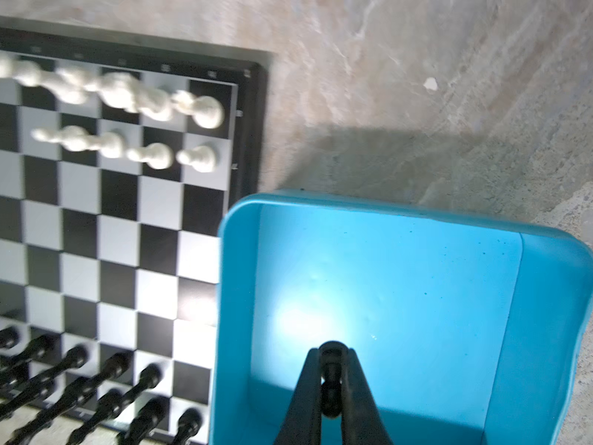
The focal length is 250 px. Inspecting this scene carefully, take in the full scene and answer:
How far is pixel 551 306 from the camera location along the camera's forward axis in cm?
11.9

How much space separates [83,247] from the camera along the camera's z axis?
0.211 meters

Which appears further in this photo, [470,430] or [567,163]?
[470,430]

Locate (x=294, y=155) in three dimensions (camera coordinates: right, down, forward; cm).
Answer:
(0.0, -4.5, 17.8)

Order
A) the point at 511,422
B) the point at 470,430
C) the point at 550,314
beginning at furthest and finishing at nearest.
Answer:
the point at 470,430
the point at 511,422
the point at 550,314

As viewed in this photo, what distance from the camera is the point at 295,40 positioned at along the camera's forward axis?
16.6 cm

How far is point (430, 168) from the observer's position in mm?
157

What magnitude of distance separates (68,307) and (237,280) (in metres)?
0.155

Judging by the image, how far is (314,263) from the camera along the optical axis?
18.3 cm

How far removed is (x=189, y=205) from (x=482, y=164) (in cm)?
19.9

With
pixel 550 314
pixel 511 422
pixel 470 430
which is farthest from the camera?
pixel 470 430

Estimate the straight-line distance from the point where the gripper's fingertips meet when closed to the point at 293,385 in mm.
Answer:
132

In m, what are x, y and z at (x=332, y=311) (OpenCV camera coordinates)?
(0.028, 0.062, 0.186)

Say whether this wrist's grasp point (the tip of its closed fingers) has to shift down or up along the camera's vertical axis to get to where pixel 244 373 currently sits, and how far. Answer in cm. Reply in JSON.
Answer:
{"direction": "down", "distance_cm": 5.8}

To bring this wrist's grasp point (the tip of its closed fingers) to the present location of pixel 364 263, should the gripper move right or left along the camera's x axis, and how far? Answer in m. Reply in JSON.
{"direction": "right", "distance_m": 0.037}

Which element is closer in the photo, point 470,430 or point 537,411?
point 537,411

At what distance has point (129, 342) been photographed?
0.215 metres

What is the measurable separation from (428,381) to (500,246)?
0.106 m

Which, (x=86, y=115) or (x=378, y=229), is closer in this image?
(x=378, y=229)

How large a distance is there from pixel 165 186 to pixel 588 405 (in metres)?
0.335

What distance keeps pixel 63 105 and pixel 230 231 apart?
157mm

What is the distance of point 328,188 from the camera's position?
0.176 metres

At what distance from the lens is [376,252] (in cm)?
17.1

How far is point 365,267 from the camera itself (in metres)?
0.175

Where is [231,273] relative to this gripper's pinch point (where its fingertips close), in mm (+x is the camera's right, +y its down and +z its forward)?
(-49, -22, 57)

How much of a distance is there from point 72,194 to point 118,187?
3.8cm

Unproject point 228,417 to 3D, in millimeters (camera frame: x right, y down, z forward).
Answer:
(-44, 122, 176)
